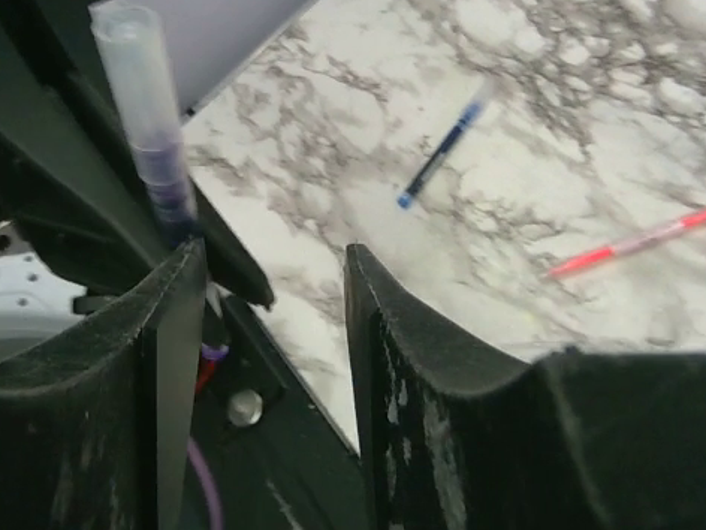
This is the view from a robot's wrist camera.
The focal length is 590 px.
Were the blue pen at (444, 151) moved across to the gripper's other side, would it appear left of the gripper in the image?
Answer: yes
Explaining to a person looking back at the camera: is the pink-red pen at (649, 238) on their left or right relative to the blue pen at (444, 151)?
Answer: left
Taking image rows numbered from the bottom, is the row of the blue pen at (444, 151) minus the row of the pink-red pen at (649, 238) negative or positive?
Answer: positive
